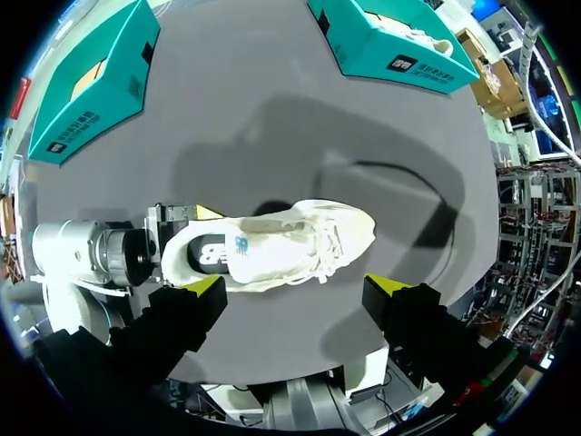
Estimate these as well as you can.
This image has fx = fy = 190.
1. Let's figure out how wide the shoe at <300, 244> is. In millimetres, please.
81mm or so.
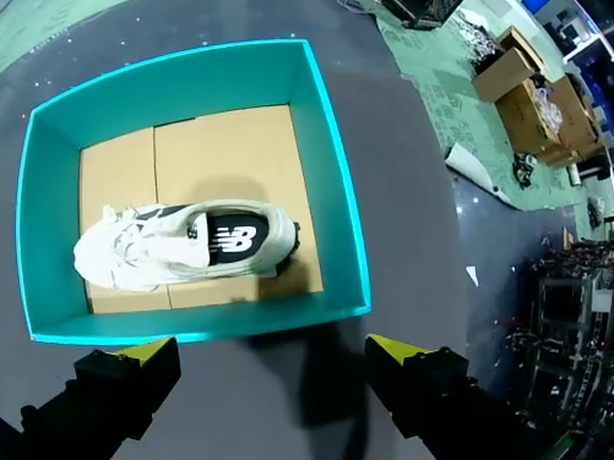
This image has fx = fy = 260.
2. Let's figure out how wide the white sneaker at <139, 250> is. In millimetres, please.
74mm or so.
